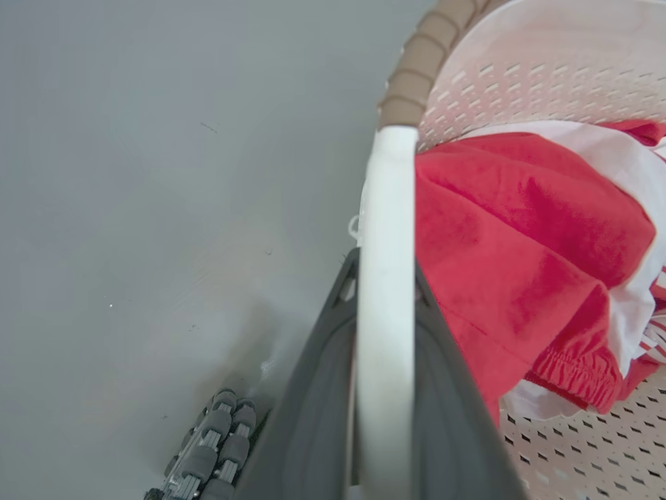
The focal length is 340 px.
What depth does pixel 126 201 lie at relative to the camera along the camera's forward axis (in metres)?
0.334

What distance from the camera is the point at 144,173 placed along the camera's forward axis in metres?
0.329

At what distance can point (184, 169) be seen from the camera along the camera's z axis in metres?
0.324

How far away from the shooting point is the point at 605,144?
171mm

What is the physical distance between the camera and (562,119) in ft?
0.612

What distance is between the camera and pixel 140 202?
1.087ft

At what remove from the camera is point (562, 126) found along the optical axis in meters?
0.184

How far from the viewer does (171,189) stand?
326 mm
